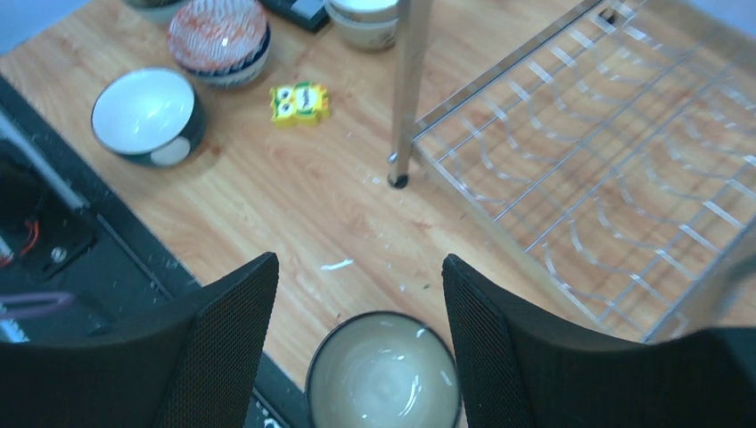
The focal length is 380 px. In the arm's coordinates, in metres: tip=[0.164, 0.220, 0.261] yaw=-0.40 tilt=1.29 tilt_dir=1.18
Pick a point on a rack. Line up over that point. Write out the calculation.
Rack: at (589, 146)
Going straight down, the gripper lands at: (376, 327)
Offset right in the picture ≈ 0.251 m
Offset up in the picture ≈ 0.211 m
Picture right, in the arm's axes = (cos(yaw), sin(yaw)) = (cos(-0.40), sin(-0.40)) = (0.921, -0.389)
Picture up, in the arm's axes = (-sin(yaw), cos(yaw)) = (0.389, 0.921)
Move = offset right × picture right + offset up × picture up = 0.251 × (0.921, -0.389) + 0.211 × (0.389, 0.921) = (0.313, 0.097) m
New position = tip + move = (0.164, 0.220) + (0.313, 0.097) = (0.477, 0.317) m
Distance to move = √(0.313² + 0.097²) = 0.328 m
Lined up already (within 0.02 m)? 0.328 ≥ 0.02, so no
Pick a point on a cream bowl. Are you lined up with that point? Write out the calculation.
Cream bowl: at (371, 36)
Going straight down, the gripper lands at: (376, 327)
Offset right in the picture ≈ -0.007 m
Offset up in the picture ≈ 0.339 m
Picture right, in the arm's axes = (cos(yaw), sin(yaw)) = (cos(-0.40), sin(-0.40)) = (0.921, -0.389)
Picture up, in the arm's axes = (-sin(yaw), cos(yaw)) = (0.389, 0.921)
Move = offset right × picture right + offset up × picture up = -0.007 × (0.921, -0.389) + 0.339 × (0.389, 0.921) = (0.125, 0.315) m
New position = tip + move = (0.164, 0.220) + (0.125, 0.315) = (0.289, 0.535) m
Distance to move = √(0.125² + 0.315²) = 0.339 m
Lined up (within 0.02 m)? 0.339 ≥ 0.02, so no
